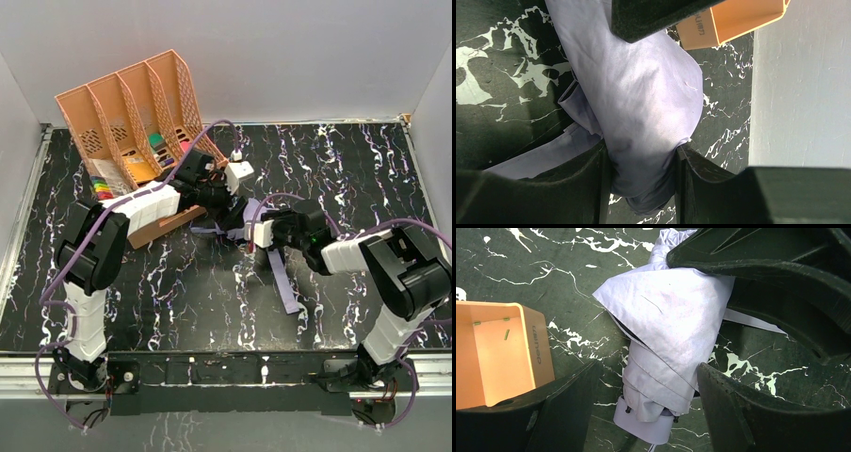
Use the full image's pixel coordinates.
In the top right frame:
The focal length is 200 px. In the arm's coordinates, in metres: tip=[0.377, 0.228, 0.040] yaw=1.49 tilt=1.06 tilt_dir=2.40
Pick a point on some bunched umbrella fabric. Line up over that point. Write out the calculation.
Bunched umbrella fabric: pixel (642, 93)
Spot straight below the gripper: (617, 133)
Error right in the picture ≈ -0.031 m (as if seen from straight overhead; perspective puts the point's pixel right of the landing spot)
Error up in the picture ≈ 0.033 m
Picture right, in the arm's axes = (cos(yaw), sin(yaw)) = (cos(1.49), sin(1.49)) = (0.081, 0.997)
Picture up, in the arm's axes = (-sin(yaw), cos(yaw)) = (-0.997, 0.081)
Move = error right × picture right + error up × picture up = -0.031 × (0.081, 0.997) + 0.033 × (-0.997, 0.081) = (-0.035, -0.028) m
New position = tip + move = (0.377, 0.228) + (-0.035, -0.028) = (0.342, 0.200) m
Distance to move = √((-0.035)² + (-0.028)²) = 0.045 m
Lined up to begin with (within 0.02 m)? 0.045 ≥ 0.02, so no
